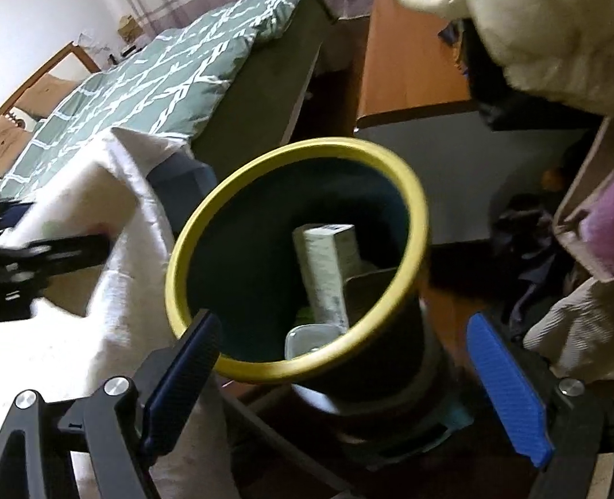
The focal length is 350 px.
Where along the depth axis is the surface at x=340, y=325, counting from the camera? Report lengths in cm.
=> 37.7 centimeters
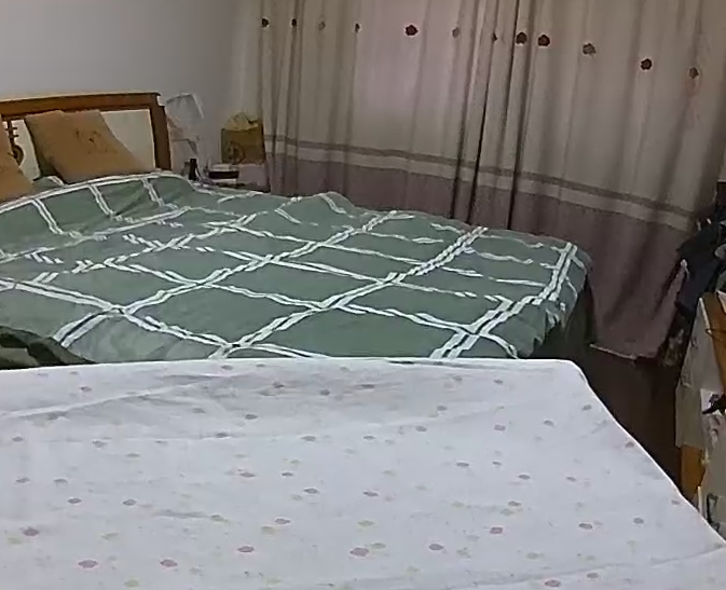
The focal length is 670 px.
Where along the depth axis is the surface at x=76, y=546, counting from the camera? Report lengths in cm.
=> 35.9 centimeters
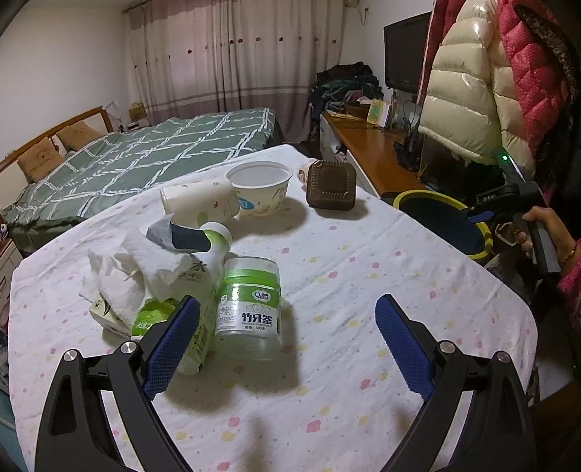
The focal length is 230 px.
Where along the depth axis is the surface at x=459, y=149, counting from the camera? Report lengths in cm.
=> 44.6 centimeters
